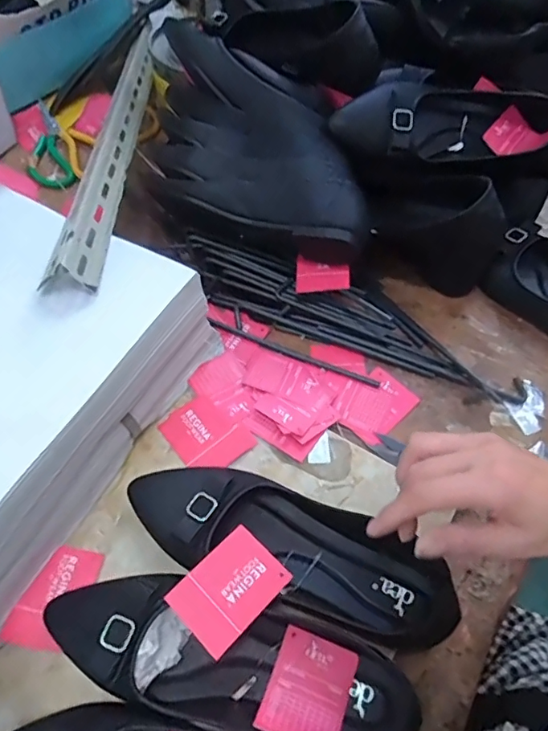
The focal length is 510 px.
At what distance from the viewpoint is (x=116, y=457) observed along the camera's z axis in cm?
44.6

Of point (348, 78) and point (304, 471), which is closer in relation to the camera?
point (304, 471)

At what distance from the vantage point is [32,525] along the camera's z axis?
0.370 meters

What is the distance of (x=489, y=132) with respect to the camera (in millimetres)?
591

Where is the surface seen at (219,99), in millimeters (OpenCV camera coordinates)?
(-59, -288, 556)

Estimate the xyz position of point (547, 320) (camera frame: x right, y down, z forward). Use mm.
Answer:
(302, -50, 567)

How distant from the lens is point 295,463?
1.529ft

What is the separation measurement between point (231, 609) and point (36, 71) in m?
0.772

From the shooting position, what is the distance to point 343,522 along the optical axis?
0.422m

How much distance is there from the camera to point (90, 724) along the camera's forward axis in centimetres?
33.1

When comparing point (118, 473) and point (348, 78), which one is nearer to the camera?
point (118, 473)

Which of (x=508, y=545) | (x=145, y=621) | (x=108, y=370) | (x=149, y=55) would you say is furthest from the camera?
(x=149, y=55)

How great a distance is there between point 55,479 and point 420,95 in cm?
50.1

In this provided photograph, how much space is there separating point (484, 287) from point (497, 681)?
40.1 cm

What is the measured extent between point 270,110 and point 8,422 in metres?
0.398

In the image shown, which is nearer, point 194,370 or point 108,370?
point 108,370

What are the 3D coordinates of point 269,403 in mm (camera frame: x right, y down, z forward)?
(-4, 36, 490)

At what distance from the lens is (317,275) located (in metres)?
0.543

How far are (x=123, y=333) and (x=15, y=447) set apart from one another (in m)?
0.119

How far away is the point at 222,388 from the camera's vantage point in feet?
1.646

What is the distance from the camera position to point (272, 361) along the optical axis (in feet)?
1.737

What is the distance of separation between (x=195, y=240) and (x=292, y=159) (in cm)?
13.7

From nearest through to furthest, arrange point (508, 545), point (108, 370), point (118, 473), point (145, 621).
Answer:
1. point (508, 545)
2. point (145, 621)
3. point (108, 370)
4. point (118, 473)
